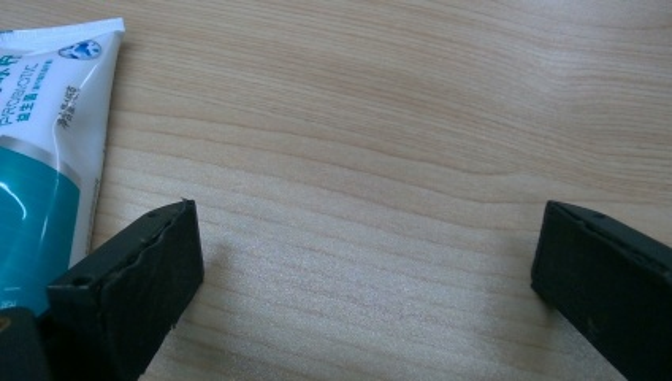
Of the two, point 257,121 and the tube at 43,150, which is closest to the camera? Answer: the tube at 43,150
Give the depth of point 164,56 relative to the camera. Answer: 14 cm
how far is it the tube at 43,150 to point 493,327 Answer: 13 cm
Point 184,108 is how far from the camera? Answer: 12 cm
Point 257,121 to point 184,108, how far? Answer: 3 cm
